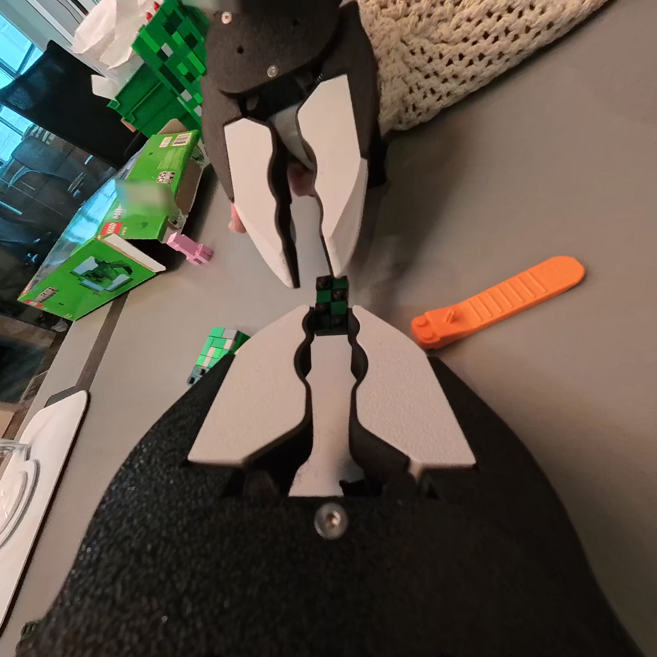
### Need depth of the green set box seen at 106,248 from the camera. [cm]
33.4 cm

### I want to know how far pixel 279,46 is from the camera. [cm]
13.3 cm

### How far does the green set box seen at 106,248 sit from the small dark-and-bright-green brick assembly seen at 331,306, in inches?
13.5 in

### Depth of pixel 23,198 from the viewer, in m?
2.617 m

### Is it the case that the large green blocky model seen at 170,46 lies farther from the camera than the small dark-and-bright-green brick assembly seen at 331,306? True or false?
true

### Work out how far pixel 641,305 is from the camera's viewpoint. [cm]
10.4 cm

